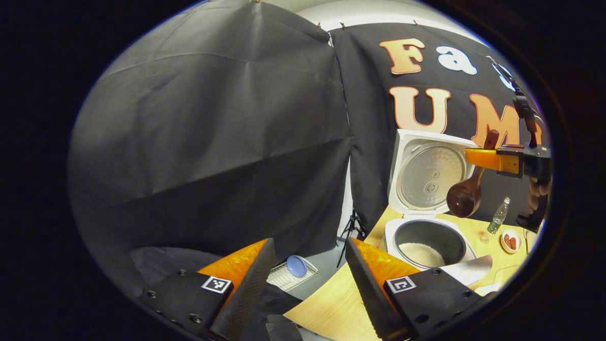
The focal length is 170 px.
### checking depth order, the blue disc at (x=295, y=266) or the white rice cooker at (x=408, y=235) nearer the camera?
The white rice cooker

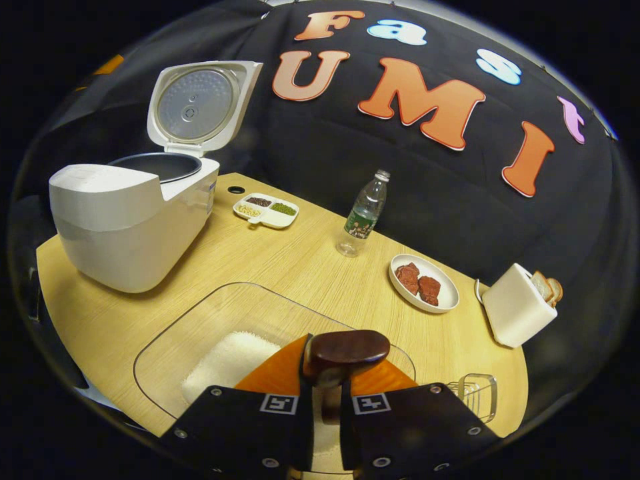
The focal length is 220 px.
### checking depth order, the spot at (x=244, y=151) or the spot at (x=213, y=138) nearer the camera?
The spot at (x=213, y=138)

